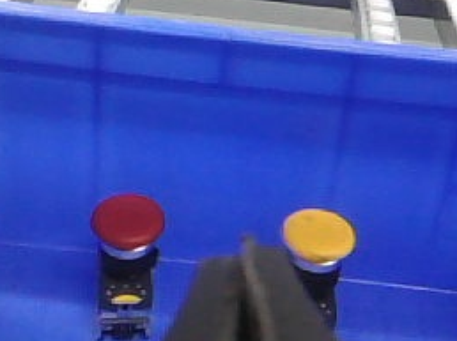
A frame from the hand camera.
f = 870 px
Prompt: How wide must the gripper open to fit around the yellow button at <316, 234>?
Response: ~3.6 cm.

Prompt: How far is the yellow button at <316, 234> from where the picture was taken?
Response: ~43.7 cm.

